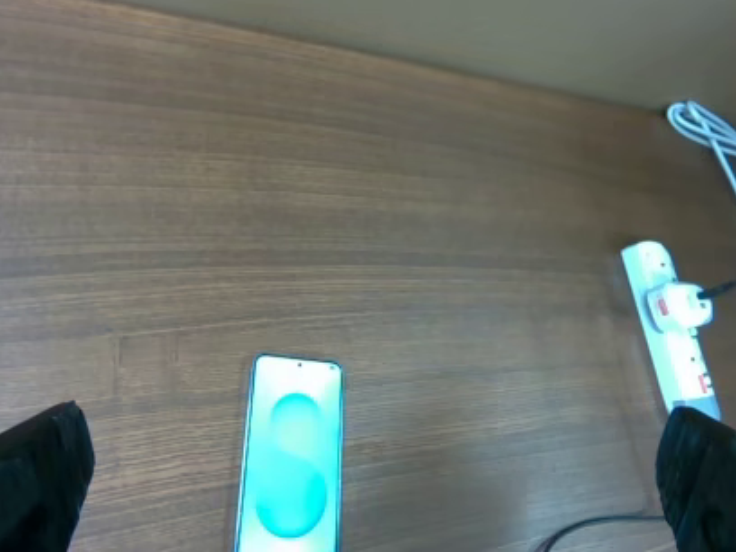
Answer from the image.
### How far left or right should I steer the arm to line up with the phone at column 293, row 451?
left 6.3 cm

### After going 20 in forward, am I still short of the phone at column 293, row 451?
no

